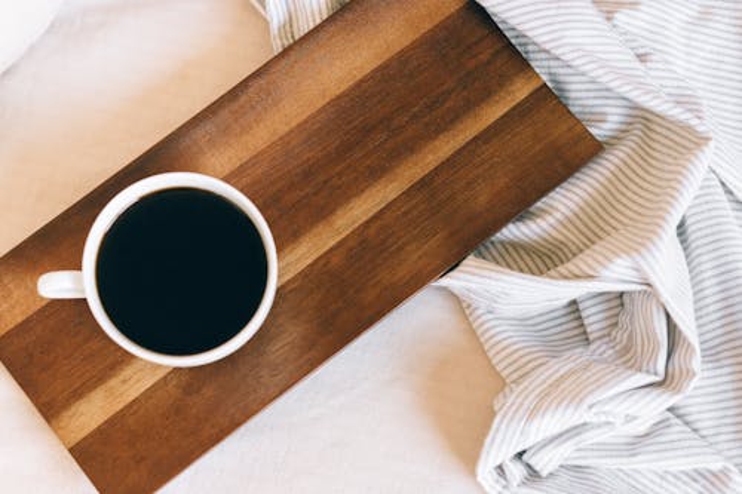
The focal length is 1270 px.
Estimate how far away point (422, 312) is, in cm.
73.3
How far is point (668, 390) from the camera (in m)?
0.70
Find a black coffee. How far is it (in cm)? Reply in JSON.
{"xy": [181, 272], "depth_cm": 61.8}
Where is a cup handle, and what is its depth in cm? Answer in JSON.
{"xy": [61, 285], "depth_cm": 60.0}
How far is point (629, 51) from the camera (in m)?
0.72
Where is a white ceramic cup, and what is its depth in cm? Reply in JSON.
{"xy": [103, 226], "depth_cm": 60.5}
